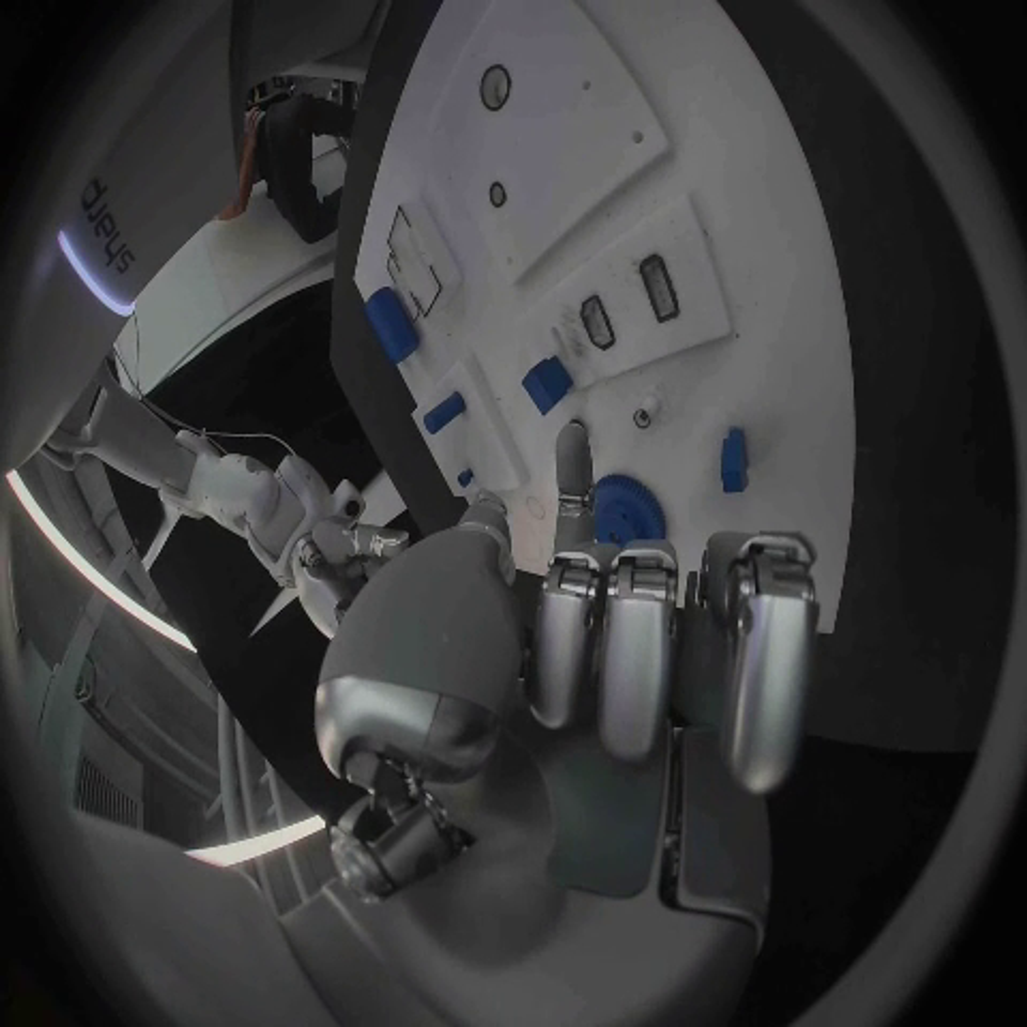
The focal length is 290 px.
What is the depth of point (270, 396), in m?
1.191
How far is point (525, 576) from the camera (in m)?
0.374
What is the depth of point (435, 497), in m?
0.479
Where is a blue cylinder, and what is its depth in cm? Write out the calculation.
Pixel: (386, 315)
Opposite edges: (376, 293), (408, 357)
Apparent size = √((408 - 376)² + (357 - 293)²) = 72 px
Real size ≈ 6.0 cm
Distance = focal length × real size / apparent size = 290 × 6.0 / 72 = 24.2 cm
